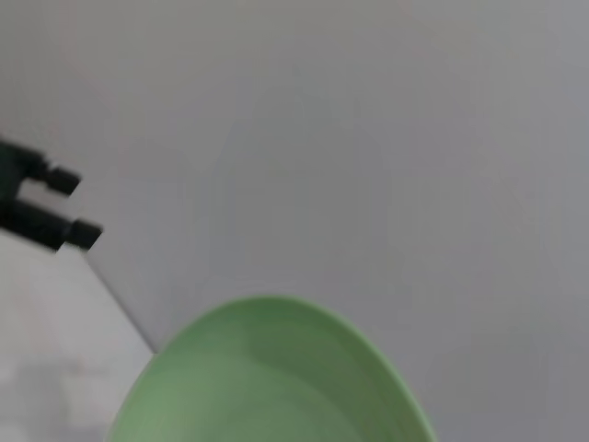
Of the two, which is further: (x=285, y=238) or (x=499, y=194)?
(x=285, y=238)

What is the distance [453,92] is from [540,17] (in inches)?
2.98

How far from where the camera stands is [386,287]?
0.460 metres

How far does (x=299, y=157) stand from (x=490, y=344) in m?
0.222

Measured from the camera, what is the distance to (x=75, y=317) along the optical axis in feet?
1.827

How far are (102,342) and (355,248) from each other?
27.1 centimetres

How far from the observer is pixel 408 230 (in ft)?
1.470

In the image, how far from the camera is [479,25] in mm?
413

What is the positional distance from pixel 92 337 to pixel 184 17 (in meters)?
0.329

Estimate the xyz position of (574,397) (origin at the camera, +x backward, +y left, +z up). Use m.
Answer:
(-0.392, -0.191, -0.122)

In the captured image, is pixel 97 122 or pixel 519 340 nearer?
pixel 519 340

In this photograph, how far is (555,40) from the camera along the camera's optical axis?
1.271 ft

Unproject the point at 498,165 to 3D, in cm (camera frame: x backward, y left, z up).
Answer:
(-41.1, -14.5, 4.2)

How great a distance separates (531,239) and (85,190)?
0.489m

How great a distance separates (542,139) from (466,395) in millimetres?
198

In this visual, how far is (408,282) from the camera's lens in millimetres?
450

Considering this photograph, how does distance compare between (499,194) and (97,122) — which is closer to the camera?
(499,194)

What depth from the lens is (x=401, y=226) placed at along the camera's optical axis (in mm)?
451

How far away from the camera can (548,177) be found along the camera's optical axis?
394 mm

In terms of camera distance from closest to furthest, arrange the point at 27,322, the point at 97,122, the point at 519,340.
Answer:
the point at 519,340 → the point at 27,322 → the point at 97,122

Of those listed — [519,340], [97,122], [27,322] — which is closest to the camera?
[519,340]

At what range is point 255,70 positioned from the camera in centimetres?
52.0

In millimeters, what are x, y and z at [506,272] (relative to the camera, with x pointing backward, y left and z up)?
(-410, -150, -36)
